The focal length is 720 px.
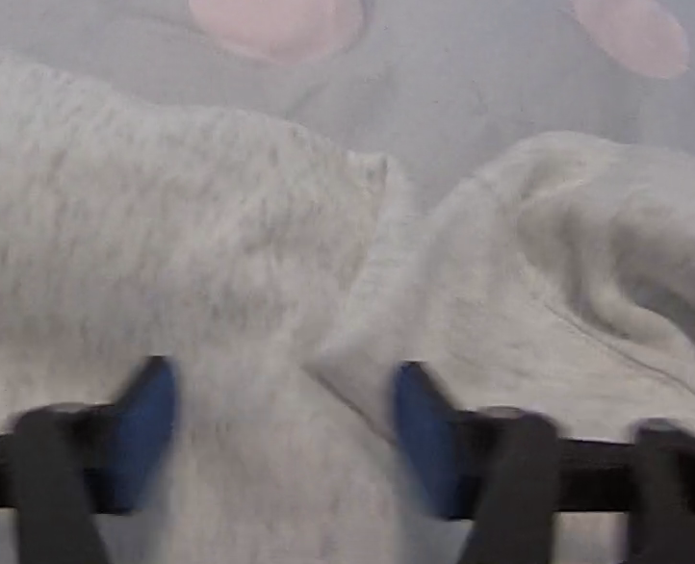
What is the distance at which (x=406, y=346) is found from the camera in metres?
0.152

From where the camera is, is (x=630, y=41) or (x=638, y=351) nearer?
(x=638, y=351)

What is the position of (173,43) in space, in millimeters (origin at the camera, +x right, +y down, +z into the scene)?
(-66, -90, 258)

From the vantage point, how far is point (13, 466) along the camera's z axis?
7.6 cm

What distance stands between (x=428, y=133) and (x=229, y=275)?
148 millimetres

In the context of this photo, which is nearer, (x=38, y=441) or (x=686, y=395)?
(x=38, y=441)

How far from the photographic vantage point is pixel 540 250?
0.554 ft

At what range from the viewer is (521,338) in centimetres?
16.2

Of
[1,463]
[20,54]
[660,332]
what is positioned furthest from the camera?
[20,54]

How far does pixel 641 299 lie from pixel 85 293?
0.408ft

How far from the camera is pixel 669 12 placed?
0.354 metres

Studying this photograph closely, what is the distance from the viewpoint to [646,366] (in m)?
0.160

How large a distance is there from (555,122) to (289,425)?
0.204m

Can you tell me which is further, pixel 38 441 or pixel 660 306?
pixel 660 306

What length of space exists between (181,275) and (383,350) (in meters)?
0.044

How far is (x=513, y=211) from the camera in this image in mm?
170

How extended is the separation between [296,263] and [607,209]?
0.074 m

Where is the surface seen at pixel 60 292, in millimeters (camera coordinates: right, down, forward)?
(-56, 3, 134)

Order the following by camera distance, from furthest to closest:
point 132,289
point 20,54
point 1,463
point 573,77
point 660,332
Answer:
point 573,77 > point 20,54 > point 660,332 > point 132,289 > point 1,463

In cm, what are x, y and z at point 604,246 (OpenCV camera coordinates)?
(6.1, -0.7, 16.3)

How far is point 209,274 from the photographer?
144 millimetres

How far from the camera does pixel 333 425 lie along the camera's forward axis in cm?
14.7

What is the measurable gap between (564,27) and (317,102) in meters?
0.142
